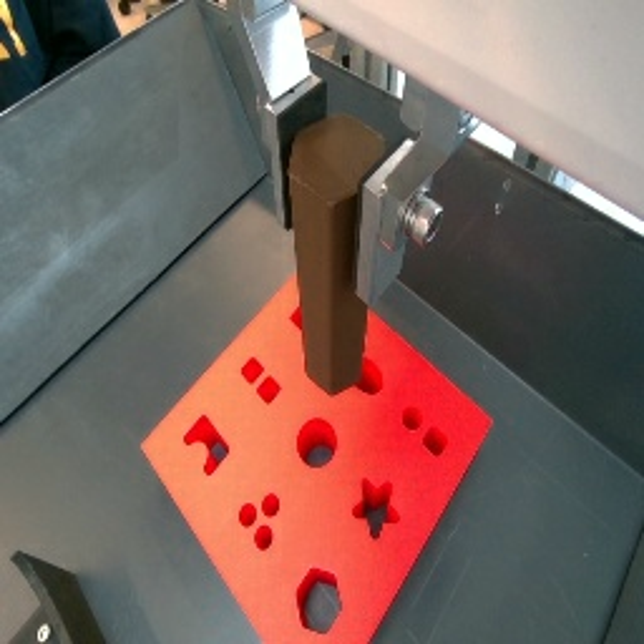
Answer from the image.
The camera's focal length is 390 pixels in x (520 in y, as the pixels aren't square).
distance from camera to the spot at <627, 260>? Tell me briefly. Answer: The spot at <627, 260> sits about 27.5 centimeters away.
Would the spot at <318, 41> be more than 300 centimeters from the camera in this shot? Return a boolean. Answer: False
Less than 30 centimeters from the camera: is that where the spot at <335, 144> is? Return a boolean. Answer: True
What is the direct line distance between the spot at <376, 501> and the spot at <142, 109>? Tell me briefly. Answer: My estimate is 43.8 centimeters.
